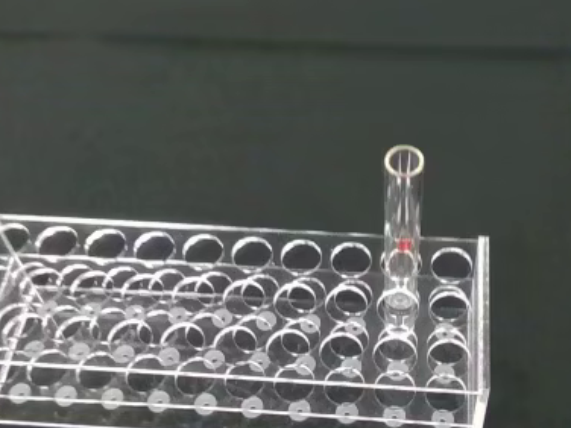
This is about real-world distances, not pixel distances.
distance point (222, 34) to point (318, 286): 25 centimeters
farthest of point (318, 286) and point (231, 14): Point (231, 14)
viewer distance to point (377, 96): 60 centimeters
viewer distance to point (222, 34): 64 centimeters
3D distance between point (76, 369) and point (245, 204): 14 centimeters
